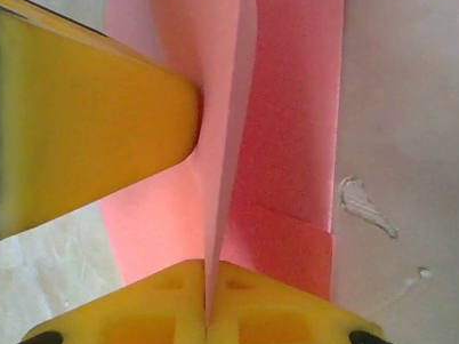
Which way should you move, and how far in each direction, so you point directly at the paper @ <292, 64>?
The offset is 19 millimeters to the right and 41 millimeters up.
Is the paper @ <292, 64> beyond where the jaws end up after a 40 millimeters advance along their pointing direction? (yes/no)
no
